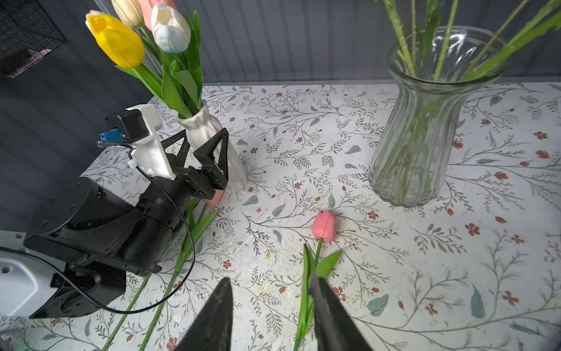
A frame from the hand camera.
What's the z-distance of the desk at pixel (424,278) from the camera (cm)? 29.2 centimeters, roughly.
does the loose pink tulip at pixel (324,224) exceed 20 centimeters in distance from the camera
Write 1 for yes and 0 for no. 1
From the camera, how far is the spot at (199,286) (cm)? 35.5 centimeters, roughly.
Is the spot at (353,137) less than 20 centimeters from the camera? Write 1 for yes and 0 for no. 0
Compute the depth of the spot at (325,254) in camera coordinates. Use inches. 13.2 inches.
